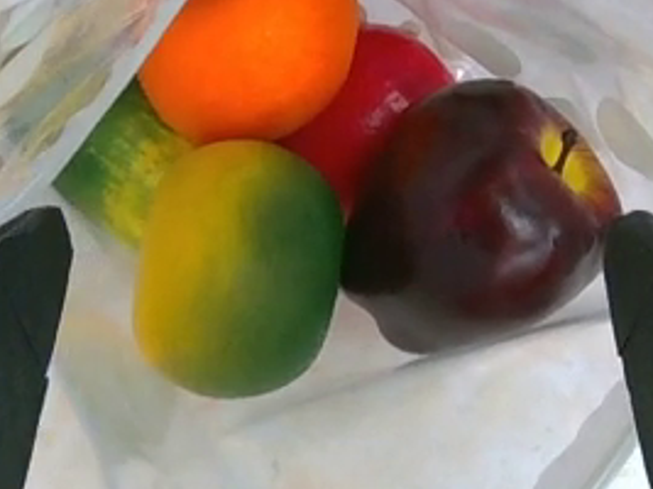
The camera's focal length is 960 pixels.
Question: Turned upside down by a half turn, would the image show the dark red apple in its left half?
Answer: yes

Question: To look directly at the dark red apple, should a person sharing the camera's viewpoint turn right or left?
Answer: right

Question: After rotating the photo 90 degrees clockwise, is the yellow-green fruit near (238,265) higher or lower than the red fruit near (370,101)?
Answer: higher

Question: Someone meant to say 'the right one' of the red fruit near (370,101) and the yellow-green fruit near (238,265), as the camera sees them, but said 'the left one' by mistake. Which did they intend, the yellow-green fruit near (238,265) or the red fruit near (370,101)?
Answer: the red fruit

